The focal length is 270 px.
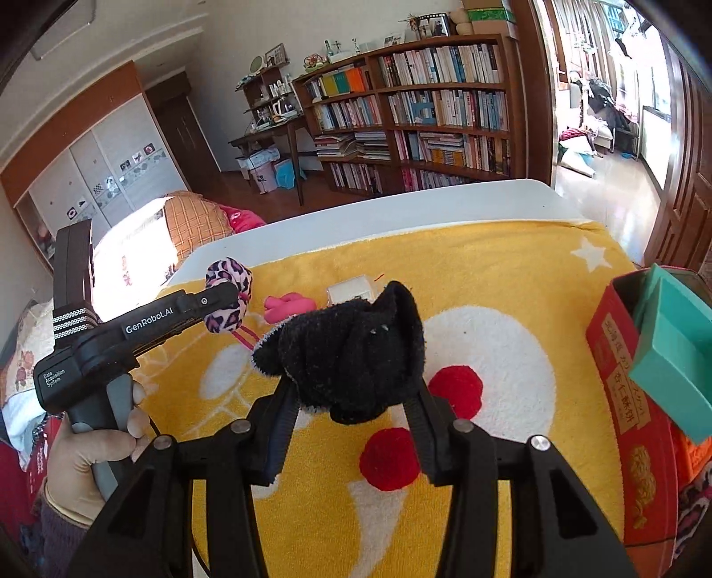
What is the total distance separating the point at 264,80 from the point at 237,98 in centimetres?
75.8

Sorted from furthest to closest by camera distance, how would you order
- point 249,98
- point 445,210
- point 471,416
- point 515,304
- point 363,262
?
point 249,98
point 445,210
point 363,262
point 515,304
point 471,416

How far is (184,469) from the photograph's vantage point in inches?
2.35

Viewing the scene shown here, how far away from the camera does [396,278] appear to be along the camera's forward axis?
296 millimetres

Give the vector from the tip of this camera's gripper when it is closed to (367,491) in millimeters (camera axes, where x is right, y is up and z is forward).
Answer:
(10, -87, 22)

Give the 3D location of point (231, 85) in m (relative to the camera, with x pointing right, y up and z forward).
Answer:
(-1.389, 2.560, 2.206)

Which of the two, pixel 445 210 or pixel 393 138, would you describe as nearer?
pixel 445 210

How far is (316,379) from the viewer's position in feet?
0.31

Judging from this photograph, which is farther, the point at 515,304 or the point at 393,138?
the point at 393,138

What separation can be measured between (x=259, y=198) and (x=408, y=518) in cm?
306.7

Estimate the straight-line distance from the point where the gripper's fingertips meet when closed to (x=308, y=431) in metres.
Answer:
0.10

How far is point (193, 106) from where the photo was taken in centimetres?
307.1

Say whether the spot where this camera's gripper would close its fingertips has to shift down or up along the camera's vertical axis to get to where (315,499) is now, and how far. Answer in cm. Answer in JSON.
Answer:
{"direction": "down", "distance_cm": 9.8}

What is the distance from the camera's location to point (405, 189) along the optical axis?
1.75 m

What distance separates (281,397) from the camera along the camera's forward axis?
90mm

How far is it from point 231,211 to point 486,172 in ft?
4.58

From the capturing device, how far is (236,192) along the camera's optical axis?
3.24 metres

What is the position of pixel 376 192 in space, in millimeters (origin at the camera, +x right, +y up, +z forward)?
(200, 855, 1971)

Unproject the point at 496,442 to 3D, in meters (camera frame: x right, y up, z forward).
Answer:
(0.045, -0.043, 0.069)

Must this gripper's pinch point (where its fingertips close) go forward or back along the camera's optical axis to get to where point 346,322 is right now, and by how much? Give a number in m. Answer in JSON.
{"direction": "back", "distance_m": 0.027}

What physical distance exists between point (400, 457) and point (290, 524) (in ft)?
0.31

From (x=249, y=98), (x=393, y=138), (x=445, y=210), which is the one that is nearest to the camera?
(x=445, y=210)

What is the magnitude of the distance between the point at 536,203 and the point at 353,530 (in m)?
0.48

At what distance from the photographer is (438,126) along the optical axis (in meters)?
1.23

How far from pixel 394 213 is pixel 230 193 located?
11.839ft

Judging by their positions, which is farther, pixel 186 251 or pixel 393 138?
pixel 393 138

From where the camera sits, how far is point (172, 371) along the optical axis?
281 mm
